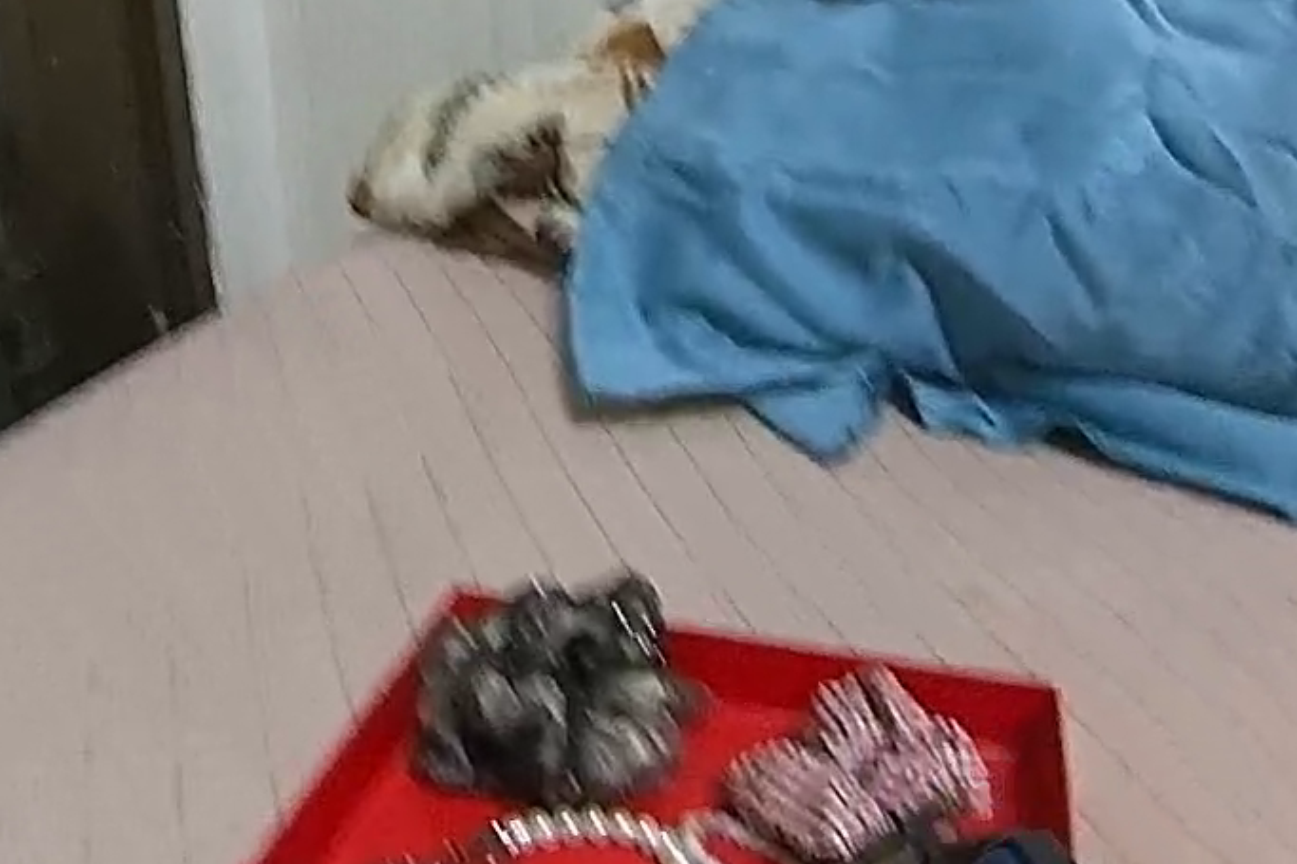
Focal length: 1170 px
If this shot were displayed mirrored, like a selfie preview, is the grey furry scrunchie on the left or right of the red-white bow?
Right
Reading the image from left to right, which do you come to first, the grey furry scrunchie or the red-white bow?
The grey furry scrunchie
